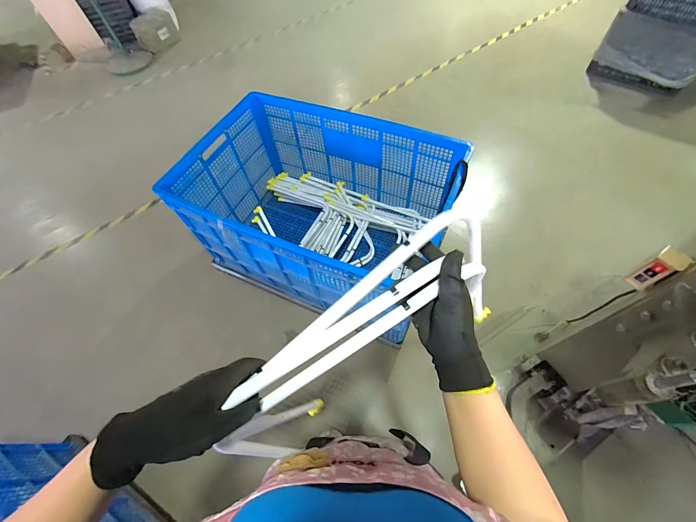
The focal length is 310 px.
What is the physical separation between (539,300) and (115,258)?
2.814 metres

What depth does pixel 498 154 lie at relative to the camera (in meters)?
2.193

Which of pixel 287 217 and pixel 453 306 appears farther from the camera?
pixel 287 217

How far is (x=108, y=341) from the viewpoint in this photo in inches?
79.53

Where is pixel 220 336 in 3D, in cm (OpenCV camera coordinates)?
(-70.8, 41.8, 171.6)

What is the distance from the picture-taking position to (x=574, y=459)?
1241 mm

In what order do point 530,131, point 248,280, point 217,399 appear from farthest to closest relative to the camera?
point 530,131
point 248,280
point 217,399

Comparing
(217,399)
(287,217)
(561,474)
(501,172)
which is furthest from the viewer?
(501,172)

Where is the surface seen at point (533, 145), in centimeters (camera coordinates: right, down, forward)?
(119.4, -74.5, 197.3)

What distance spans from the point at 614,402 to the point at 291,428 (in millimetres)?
1105

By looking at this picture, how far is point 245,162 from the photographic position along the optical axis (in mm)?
1621

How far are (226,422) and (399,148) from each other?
1.290 metres

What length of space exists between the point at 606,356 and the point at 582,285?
0.912 m

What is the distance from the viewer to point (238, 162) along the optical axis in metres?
1.566

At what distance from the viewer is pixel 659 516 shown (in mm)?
1191

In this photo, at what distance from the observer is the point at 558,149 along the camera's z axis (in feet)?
6.296

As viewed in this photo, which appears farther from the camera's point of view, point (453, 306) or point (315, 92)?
point (315, 92)

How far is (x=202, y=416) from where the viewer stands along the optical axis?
0.294 meters

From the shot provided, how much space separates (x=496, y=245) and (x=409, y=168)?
0.768 meters

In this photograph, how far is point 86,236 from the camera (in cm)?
218.5

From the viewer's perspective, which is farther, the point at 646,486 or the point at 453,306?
the point at 646,486

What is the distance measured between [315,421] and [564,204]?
1.864 m

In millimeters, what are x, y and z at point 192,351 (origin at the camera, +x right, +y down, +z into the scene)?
(-882, 511, 1742)
